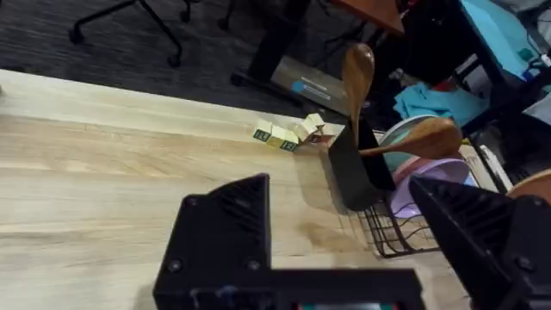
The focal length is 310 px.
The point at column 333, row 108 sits 217.7 cm from the camera.
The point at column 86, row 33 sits 177.5 cm from the camera.
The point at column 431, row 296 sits 61.3 cm from the camera.
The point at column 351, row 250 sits 59.5 cm from the camera.
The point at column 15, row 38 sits 157.2 cm from the camera.
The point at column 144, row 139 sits 54.3 cm from the camera.
